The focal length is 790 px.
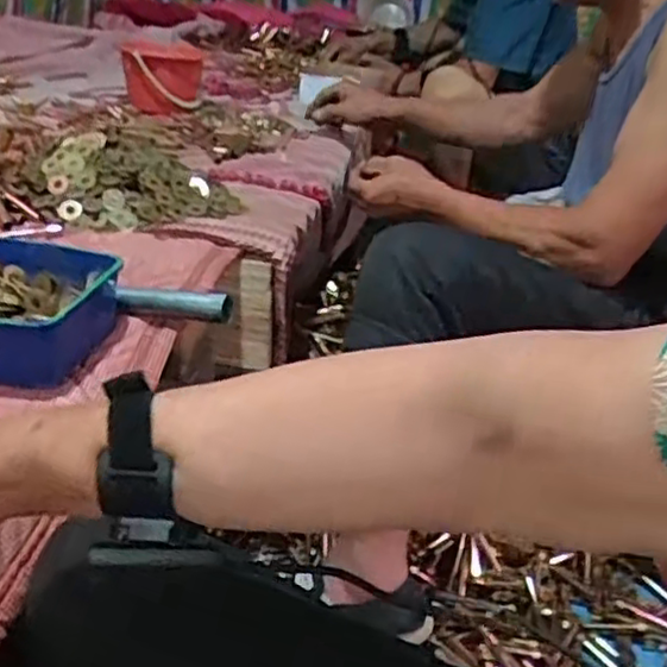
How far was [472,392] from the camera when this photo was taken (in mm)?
344

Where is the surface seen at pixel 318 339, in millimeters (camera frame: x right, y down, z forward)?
(-24, 10, 1212)

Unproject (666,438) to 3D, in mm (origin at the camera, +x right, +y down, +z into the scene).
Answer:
(116, 37, 279)

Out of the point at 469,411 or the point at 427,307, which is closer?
the point at 469,411

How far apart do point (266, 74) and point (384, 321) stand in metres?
1.225

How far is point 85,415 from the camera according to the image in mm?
377

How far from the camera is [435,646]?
992 millimetres

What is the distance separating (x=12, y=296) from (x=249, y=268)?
29.9 cm

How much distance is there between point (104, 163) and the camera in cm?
95.4

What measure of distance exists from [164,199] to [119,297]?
0.297 m

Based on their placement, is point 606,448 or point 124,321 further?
point 124,321

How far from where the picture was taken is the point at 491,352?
363 mm

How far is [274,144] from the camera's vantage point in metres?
1.325

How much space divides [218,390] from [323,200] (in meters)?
0.850

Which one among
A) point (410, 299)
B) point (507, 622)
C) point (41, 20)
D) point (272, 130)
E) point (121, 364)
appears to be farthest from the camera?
point (41, 20)

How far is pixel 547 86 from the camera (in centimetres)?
137.5

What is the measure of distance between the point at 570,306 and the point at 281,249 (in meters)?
0.357

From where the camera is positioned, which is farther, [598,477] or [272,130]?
[272,130]

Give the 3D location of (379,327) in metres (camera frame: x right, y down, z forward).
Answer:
(0.051, -0.006, 0.883)

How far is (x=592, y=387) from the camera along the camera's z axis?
1.035 ft

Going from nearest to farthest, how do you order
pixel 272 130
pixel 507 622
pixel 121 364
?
pixel 121 364 < pixel 507 622 < pixel 272 130

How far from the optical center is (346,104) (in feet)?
4.619

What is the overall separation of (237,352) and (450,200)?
35.4cm
